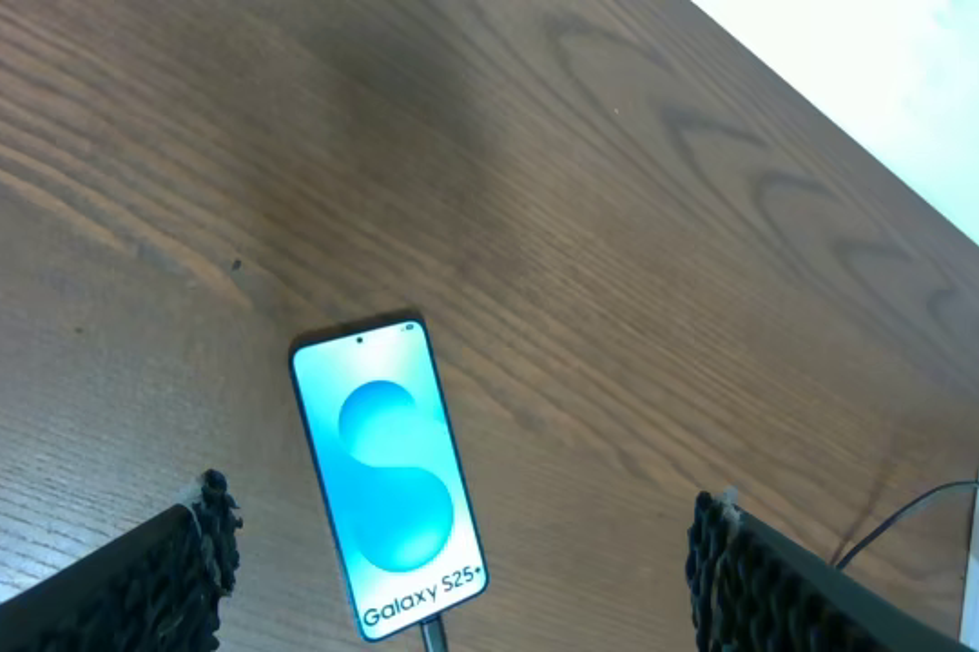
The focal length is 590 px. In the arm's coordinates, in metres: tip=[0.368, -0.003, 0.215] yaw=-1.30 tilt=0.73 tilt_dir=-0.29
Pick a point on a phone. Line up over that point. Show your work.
Phone: pixel (367, 386)
Going straight down, the gripper lands at: (273, 448)
Error right in the image ≈ 0.044 m
Error up in the image ≈ 0.031 m
Image right, in the arm's axes = (cos(yaw), sin(yaw)) = (cos(-1.30), sin(-1.30)) = (0.267, -0.964)
Image up, in the arm's axes = (-sin(yaw), cos(yaw)) = (0.964, 0.267)
Move = error right × image right + error up × image up = 0.044 × (0.267, -0.964) + 0.031 × (0.964, 0.267) = (0.042, -0.034) m
Target = tip + move = (0.368, -0.003) + (0.042, -0.034) = (0.410, -0.037) m
Length of the move = √(0.042² + (-0.034)²) = 0.054 m
Lined up before the move (within 0.02 m)? 0.054 ≥ 0.02, so no
